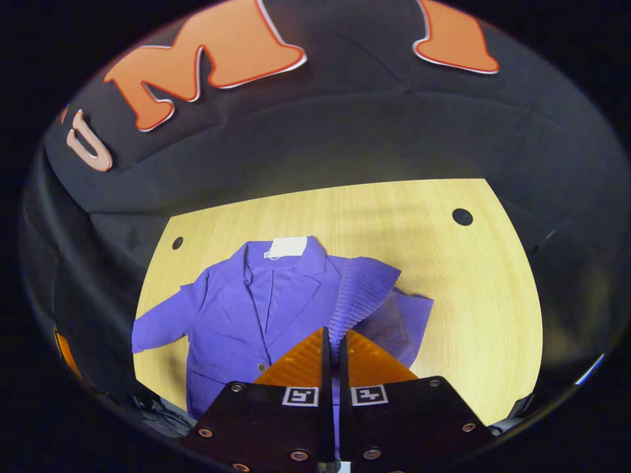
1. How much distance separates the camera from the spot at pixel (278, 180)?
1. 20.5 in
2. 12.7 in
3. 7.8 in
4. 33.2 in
1
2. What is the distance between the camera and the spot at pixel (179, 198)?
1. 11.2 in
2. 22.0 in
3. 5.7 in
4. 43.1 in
2
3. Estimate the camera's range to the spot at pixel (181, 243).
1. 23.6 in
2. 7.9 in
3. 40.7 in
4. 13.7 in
1
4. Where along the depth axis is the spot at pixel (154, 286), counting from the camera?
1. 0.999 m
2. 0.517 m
2
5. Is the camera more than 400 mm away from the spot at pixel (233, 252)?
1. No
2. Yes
2
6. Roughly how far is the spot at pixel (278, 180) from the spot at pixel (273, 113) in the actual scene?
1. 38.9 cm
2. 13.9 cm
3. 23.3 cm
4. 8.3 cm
3
